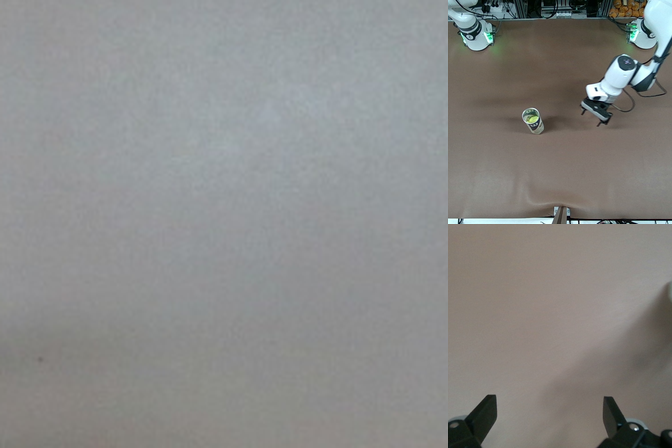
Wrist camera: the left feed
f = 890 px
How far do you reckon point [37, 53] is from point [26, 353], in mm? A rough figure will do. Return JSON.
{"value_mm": 209}
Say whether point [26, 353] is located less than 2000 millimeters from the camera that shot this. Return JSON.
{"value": true}
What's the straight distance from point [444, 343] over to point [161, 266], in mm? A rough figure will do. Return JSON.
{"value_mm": 217}
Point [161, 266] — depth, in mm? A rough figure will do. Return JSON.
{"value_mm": 633}
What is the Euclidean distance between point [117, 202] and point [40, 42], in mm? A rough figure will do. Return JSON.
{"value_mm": 120}
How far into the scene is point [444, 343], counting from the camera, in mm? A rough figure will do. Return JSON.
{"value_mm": 656}
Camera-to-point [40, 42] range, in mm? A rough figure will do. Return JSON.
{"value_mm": 621}
